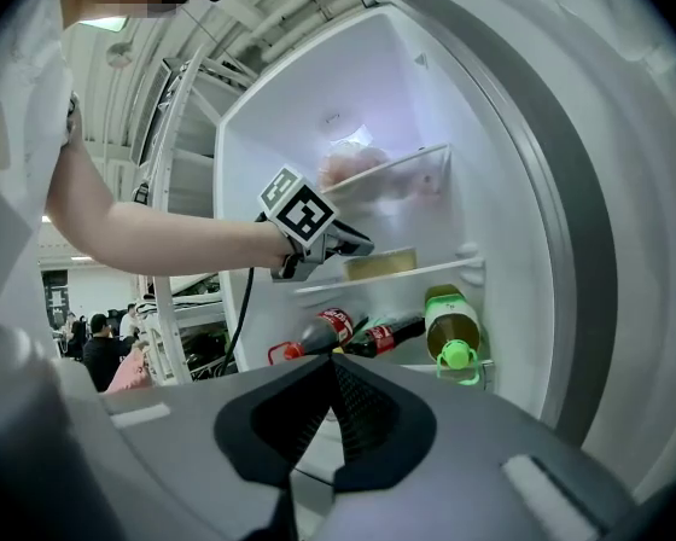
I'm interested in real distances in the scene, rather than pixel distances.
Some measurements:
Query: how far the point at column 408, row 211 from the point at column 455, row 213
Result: 18.2 cm
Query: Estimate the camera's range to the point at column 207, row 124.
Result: 58.5 cm
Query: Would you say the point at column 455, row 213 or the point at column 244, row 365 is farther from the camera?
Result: The point at column 455, row 213
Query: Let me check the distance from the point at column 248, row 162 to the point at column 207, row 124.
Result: 59.7 cm
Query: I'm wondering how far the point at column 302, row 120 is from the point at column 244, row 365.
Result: 56.4 cm
